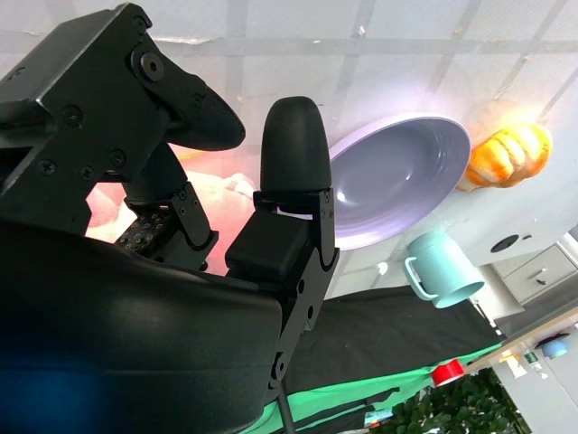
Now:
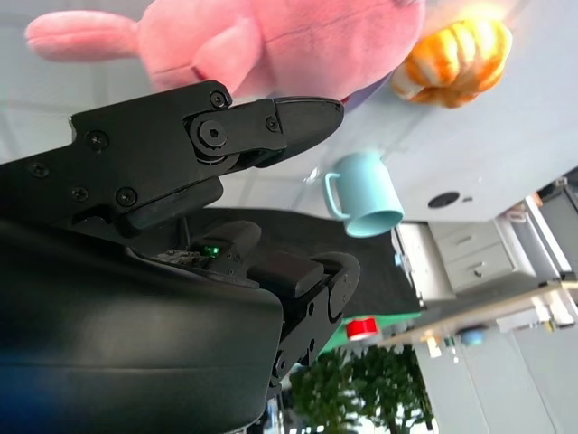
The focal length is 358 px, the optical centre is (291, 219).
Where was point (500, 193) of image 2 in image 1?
[556, 223]
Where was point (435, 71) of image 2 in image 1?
[493, 175]
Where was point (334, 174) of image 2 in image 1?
[411, 258]
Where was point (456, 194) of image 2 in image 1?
[515, 236]
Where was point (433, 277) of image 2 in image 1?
[495, 294]
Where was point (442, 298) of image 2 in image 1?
[510, 314]
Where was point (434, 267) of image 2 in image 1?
[493, 283]
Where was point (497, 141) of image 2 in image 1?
[546, 190]
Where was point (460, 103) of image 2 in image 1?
[513, 184]
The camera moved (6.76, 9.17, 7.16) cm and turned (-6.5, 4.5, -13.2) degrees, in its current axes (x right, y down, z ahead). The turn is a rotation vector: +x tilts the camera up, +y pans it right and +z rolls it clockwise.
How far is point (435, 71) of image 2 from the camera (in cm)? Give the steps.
Match in image 1: (493, 175)
Lens distortion: small
With the camera's turn undone = (493, 175) rotated by (6.5, -4.5, 13.2) degrees = (469, 179)
Disparity in y = 179 - 71 = 108 px
Pixels from centre = 179 - 219 = -40 px
Depth = (focal length * move down - pixels from centre * move ahead) / disparity = (358 * 9.17 - (-40) * 7.16) / 108 = (3282.86 - (-286.4)) / 108 = 3569.26 / 108 = 33.0 cm
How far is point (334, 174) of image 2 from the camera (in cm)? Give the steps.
Match in image 1: (411, 258)
Lens distortion: small
With the camera's turn undone = (411, 258) rotated by (6.5, -4.5, 13.2) degrees = (373, 239)
Disparity in y = 239 - 174 = 65 px
Pixels from centre = 239 - 219 = 20 px
Depth = (focal length * move down - pixels from centre * move ahead) / disparity = (358 * 9.17 - 20 * 7.16) / 65 = (3282.86 - 143.2) / 65 = 3139.66 / 65 = 48.3 cm
